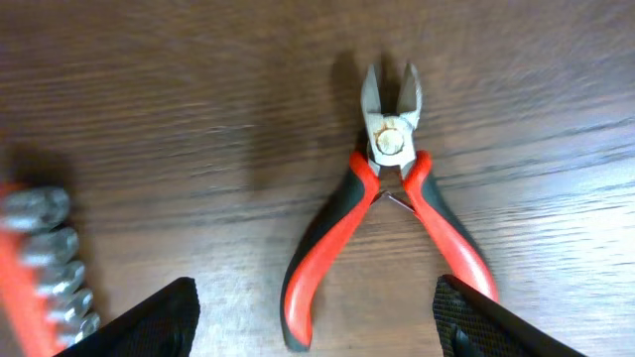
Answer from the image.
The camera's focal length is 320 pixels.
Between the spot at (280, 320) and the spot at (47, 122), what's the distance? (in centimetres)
11.0
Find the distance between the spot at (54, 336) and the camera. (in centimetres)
12.2
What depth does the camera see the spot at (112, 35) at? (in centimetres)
10.1
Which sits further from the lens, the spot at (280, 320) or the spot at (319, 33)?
spot at (280, 320)
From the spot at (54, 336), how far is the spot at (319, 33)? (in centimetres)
14.8
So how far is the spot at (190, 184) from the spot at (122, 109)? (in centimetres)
3.4
